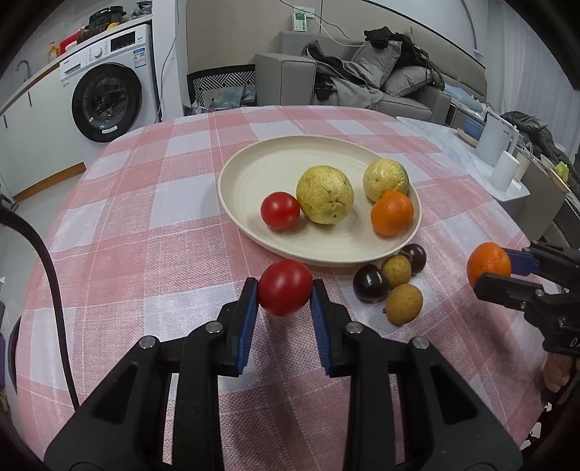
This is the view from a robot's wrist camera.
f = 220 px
Does the spot at <275, 46> appear deeper in the image than the spot at <269, 114>? Return a boolean.
True
At which pixel can you see a tomato, and how far away, in mm?
<285, 287>, 108 mm
Which is more close to camera, the checked cloth at <145, 232> or the spot at <123, 341>? Reply in plain English.
Should be the spot at <123, 341>.
